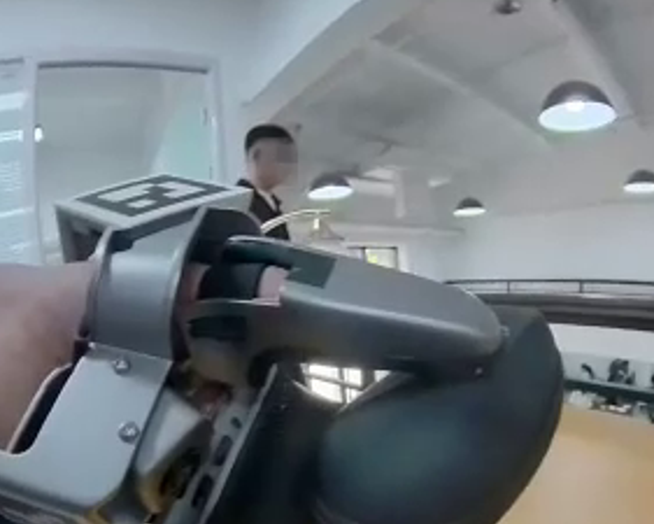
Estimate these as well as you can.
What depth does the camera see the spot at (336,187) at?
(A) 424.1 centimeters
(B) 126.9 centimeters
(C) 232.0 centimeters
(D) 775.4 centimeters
A
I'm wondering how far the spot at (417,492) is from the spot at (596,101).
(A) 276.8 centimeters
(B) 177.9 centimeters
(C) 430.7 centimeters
A
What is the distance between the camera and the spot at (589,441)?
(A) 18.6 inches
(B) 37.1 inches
A
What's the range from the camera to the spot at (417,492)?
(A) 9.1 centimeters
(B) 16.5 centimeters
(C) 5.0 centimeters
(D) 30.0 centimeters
A
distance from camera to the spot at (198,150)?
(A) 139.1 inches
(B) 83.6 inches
B
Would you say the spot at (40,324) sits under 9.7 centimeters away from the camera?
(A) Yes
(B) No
B
